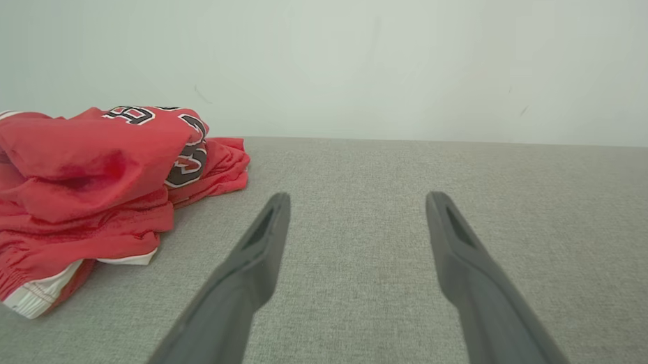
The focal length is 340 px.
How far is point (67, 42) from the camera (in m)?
0.579
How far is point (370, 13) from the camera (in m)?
0.536
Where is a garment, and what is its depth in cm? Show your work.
Location: (74, 192)
Opposite edges: (42, 114), (115, 264)
Size in pixels = sqrt((115 - 42)^2 + (264 - 114)^2) = 167 px
Actual size: about 12.0 cm
Depth = focal length * actual size / size in pixels = 340 * 12.0 / 167 = 24.4 cm
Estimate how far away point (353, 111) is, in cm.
61.5
